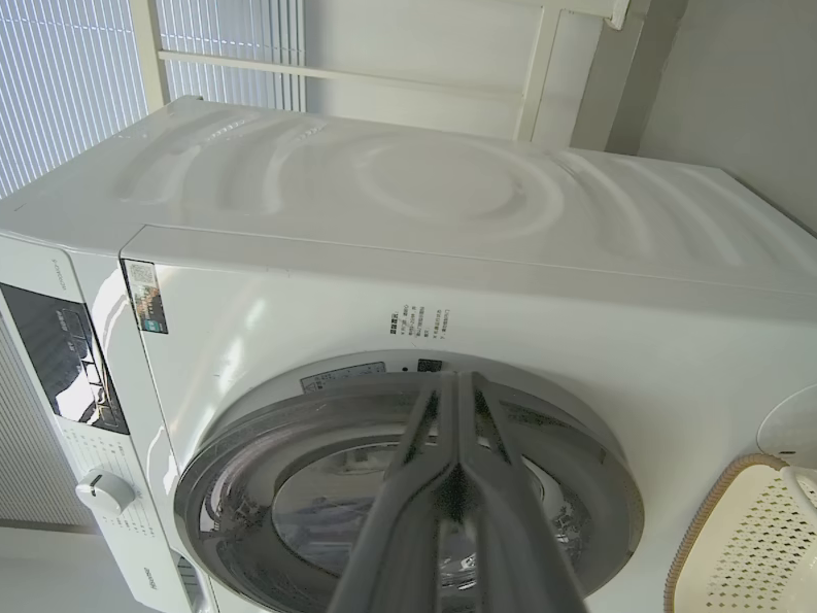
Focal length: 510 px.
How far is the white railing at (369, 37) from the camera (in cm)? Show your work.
Physical span: about 81.8 cm
Edge pixels: (135, 37), (553, 37)
Span in pixels = 553 - 135 = 418 px
Depth = focal length * physical span / span in pixels = 510 * 81.8 / 418 = 99.8 cm
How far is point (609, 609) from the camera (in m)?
0.670
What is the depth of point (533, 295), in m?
0.393
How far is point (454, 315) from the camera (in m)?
0.399
